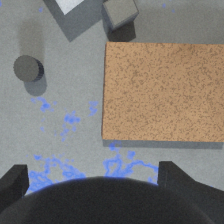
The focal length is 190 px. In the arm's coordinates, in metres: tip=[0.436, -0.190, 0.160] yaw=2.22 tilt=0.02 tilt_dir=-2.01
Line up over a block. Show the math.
Block: pixel (119, 11)
Spot straight below the gripper: (91, 141)
Error right in the image ≈ 0.026 m
Error up in the image ≈ 0.122 m
Image right, in the arm's axes = (cos(yaw), sin(yaw)) = (cos(2.22), sin(2.22)) = (-0.605, 0.797)
Image up, in the arm's axes = (-sin(yaw), cos(yaw)) = (-0.797, -0.605)
Move = error right × image right + error up × image up = 0.026 × (-0.605, 0.797) + 0.122 × (-0.797, -0.605) = (-0.113, -0.053) m
New position = tip + move = (0.436, -0.190) + (-0.113, -0.053) = (0.323, -0.243) m
Length of the move = √((-0.113)² + (-0.053)²) = 0.125 m
Lined up to begin with (within 0.02 m)? 0.125 ≥ 0.02, so no
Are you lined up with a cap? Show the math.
Cap: pixel (28, 68)
Spot straight below the gripper: (91, 141)
Error right in the image ≈ -0.057 m
Error up in the image ≈ 0.079 m
Image right, in the arm's axes = (cos(yaw), sin(yaw)) = (cos(2.22), sin(2.22)) = (-0.605, 0.797)
Image up, in the arm's axes = (-sin(yaw), cos(yaw)) = (-0.797, -0.605)
Move = error right × image right + error up × image up = -0.057 × (-0.605, 0.797) + 0.079 × (-0.797, -0.605) = (-0.028, -0.093) m
New position = tip + move = (0.436, -0.190) + (-0.028, -0.093) = (0.408, -0.283) m
Length of the move = √((-0.028)² + (-0.093)²) = 0.097 m
Lined up (within 0.02 m)? 0.097 ≥ 0.02, so no
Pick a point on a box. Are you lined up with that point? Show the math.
Box: pixel (174, 91)
Spot straight below the gripper: (91, 141)
Error right in the image ≈ 0.080 m
Error up in the image ≈ 0.055 m
Image right, in the arm's axes = (cos(yaw), sin(yaw)) = (cos(2.22), sin(2.22)) = (-0.605, 0.797)
Image up, in the arm's axes = (-sin(yaw), cos(yaw)) = (-0.797, -0.605)
Move = error right × image right + error up × image up = 0.080 × (-0.605, 0.797) + 0.055 × (-0.797, -0.605) = (-0.092, 0.030) m
New position = tip + move = (0.436, -0.190) + (-0.092, 0.030) = (0.344, -0.160) m
Length of the move = √((-0.092)² + 0.030²) = 0.097 m
Lined up (within 0.02 m)? 0.097 ≥ 0.02, so no
